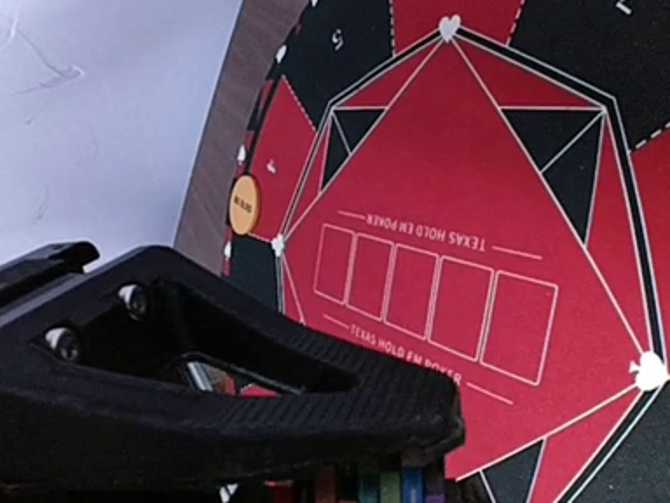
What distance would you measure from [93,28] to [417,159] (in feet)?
1.298

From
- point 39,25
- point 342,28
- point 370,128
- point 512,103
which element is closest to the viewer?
point 512,103

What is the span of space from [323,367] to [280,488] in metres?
0.022

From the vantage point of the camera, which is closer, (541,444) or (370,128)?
(541,444)

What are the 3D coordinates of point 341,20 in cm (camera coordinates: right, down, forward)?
(0.4, -15.9, 38.6)

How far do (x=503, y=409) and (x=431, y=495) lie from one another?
18.9 centimetres

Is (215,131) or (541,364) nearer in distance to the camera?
(541,364)

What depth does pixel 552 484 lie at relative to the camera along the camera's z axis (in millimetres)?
236

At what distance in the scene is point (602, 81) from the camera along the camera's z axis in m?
0.224

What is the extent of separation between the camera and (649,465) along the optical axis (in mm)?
199

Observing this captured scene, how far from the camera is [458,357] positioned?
28.8 centimetres

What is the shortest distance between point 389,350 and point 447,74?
15.5cm

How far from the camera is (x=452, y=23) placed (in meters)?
0.298

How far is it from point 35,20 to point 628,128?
531 millimetres

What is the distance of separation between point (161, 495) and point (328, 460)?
0.066m

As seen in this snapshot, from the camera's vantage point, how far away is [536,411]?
0.246 meters

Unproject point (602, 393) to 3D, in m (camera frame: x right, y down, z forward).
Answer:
(0.108, 0.060, 0.220)

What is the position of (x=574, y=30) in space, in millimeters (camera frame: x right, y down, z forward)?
(107, -96, 234)

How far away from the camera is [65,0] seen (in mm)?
501

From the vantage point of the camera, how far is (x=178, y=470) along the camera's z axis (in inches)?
3.18

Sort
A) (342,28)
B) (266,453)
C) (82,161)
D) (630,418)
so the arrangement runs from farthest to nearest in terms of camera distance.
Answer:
(82,161) → (342,28) → (630,418) → (266,453)

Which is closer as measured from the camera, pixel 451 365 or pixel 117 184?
pixel 451 365

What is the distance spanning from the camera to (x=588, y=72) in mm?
230
